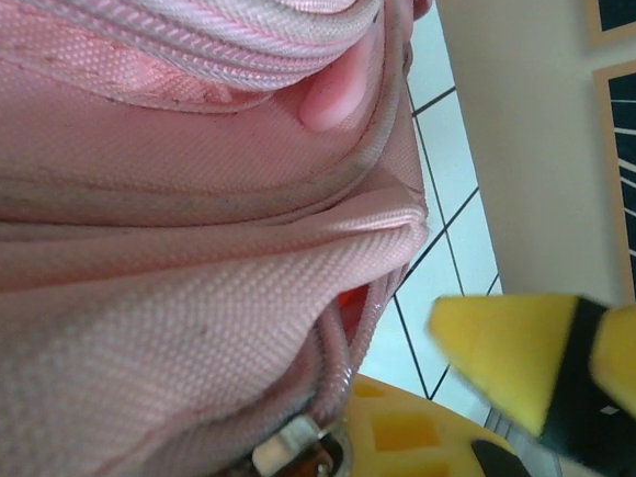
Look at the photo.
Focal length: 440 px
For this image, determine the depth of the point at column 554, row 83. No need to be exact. The point at column 554, row 83 sits about 409 mm away.
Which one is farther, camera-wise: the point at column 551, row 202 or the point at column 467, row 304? Looks like the point at column 551, row 202.
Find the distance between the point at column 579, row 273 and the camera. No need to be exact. Roughly 479 mm from the viewpoint.
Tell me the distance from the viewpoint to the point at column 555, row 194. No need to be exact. Around 451 mm.
